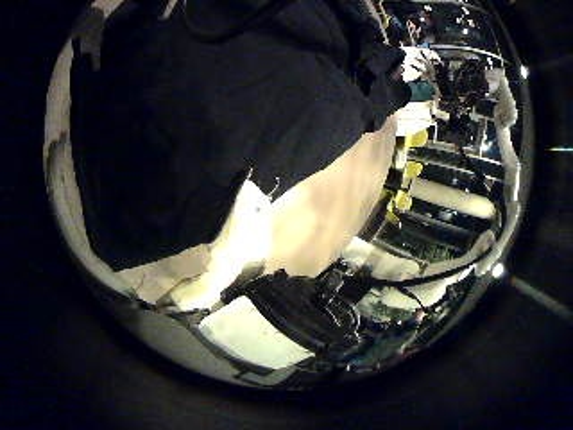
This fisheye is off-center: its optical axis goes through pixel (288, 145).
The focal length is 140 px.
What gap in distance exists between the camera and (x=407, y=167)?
244.2 cm

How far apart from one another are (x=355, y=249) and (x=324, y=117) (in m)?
0.476

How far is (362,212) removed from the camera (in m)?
0.317

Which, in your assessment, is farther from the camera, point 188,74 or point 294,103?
point 294,103

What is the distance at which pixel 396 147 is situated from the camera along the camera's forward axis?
2.336 meters

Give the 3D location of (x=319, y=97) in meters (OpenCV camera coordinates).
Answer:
(0.033, -0.051, 0.138)

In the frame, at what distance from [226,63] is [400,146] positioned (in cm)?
316.5

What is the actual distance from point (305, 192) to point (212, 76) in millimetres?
161

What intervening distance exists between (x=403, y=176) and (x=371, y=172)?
3.310 m

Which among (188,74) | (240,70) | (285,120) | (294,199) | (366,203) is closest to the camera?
(188,74)

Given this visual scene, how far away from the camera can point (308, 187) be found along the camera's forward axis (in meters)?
0.173

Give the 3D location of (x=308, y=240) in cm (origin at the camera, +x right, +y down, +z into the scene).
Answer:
(3.4, 16.0, 19.6)

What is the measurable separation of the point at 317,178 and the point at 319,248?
16.4cm

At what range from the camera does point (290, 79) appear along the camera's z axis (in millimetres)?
116

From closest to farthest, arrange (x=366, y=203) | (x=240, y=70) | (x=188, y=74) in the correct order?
(x=188, y=74) < (x=240, y=70) < (x=366, y=203)

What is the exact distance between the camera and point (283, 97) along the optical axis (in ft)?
0.376

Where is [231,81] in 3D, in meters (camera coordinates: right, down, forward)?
(-0.041, -0.046, 0.089)

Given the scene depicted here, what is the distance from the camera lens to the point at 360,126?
7.55 inches

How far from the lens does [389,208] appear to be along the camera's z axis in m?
2.052

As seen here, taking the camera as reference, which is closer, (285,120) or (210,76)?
(210,76)

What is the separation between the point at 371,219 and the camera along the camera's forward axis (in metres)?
2.721

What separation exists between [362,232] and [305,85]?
12.000ft

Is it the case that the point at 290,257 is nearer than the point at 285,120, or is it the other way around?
the point at 285,120
